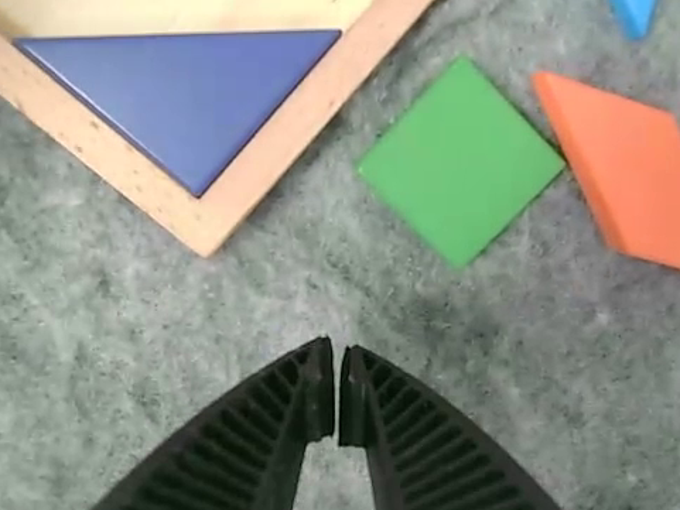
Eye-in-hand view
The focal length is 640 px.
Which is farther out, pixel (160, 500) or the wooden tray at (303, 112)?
I think the wooden tray at (303, 112).
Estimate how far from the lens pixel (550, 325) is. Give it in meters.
0.164 meters from the camera.
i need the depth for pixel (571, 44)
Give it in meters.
Estimated at 0.154 meters.
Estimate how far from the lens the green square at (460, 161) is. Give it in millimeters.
It's 146 millimeters away.
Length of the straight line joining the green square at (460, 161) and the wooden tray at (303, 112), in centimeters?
Best guess: 3.8 centimeters.
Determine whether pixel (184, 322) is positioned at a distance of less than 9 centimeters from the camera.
No
